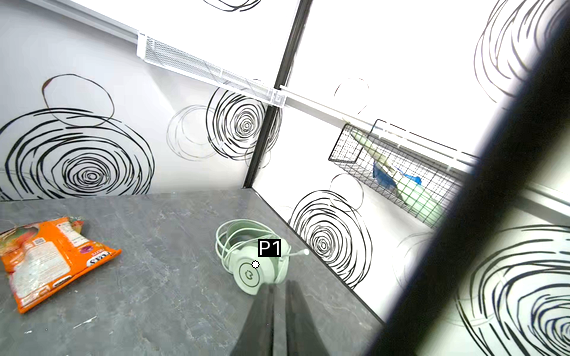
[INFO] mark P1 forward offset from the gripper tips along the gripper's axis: 23.5 centimetres
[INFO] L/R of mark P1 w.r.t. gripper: Left
